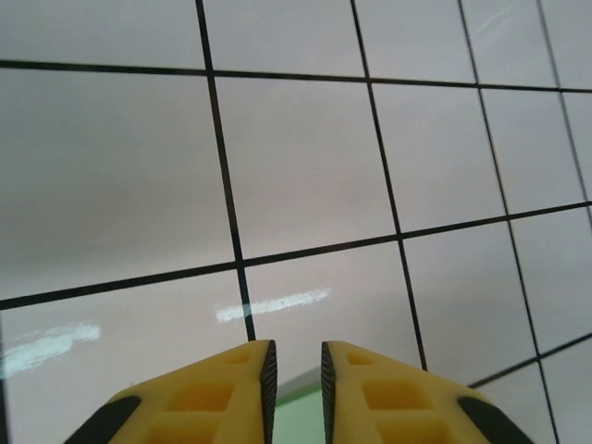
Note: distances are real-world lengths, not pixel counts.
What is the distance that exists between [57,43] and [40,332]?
0.13 m

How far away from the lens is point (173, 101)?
0.18 meters

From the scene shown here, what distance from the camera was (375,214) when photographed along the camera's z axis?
0.711 feet

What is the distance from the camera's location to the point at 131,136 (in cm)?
16.9

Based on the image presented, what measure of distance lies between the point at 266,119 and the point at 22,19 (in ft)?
0.38

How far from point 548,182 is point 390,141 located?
0.504 ft

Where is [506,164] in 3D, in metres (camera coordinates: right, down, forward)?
(0.158, -0.045, 0.270)

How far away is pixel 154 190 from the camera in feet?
0.56

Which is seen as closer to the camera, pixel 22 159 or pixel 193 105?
pixel 22 159

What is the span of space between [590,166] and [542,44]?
0.370ft

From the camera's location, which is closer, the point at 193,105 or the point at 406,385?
the point at 406,385

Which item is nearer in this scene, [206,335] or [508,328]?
[206,335]

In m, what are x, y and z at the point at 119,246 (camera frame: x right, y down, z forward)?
(-0.077, 0.010, 0.161)

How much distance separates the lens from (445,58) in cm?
26.0

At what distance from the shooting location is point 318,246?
0.653 feet

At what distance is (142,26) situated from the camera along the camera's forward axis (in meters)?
0.18

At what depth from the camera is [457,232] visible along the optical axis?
24.0 cm
